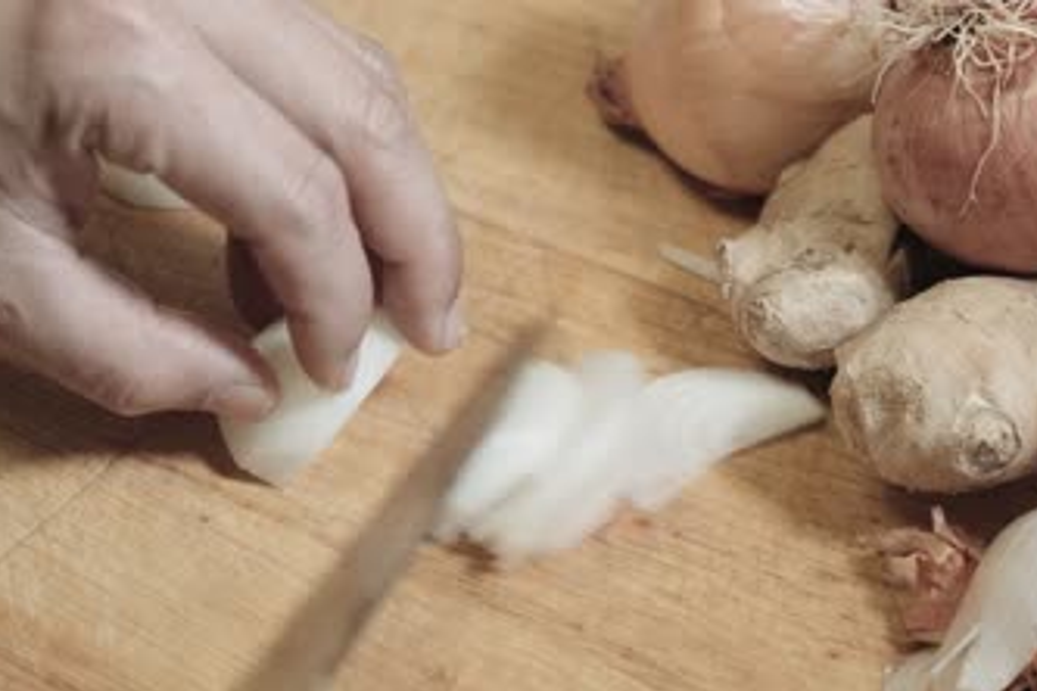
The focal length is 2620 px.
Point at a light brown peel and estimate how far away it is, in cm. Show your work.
Location: (929, 574)
Endpoints: (923, 642), (935, 508)
Apparent size = sqrt((935 - 923)^2 + (642 - 508)^2) = 135 px
Real size ≈ 2.9 cm
Depth = focal length * real size / apparent size = 2620 * 2.9 / 135 = 56.3 cm
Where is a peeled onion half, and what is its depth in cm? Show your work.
Location: (306, 406)
Endpoints: (241, 465), (390, 325)
Apparent size = sqrt((390 - 241)^2 + (465 - 325)^2) = 204 px
Real size ≈ 4.6 cm
Depth = focal length * real size / apparent size = 2620 * 4.6 / 204 = 59.1 cm
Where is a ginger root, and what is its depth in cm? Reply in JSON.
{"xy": [982, 381], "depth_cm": 55.9}
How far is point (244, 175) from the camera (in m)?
0.541
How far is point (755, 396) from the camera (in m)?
0.601
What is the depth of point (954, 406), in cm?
55.7
